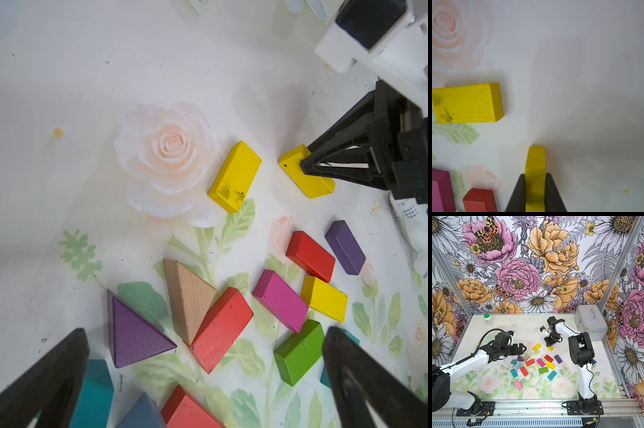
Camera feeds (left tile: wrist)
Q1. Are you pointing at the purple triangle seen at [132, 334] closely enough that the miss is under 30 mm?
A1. No.

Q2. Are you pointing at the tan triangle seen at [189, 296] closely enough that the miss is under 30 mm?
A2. No.

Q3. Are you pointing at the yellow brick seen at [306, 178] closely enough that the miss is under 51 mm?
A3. No.

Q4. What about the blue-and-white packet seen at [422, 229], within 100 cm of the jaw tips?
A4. Yes.

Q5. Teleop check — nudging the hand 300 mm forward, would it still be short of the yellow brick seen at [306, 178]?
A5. No.

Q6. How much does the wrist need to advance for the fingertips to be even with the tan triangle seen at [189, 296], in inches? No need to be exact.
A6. 3

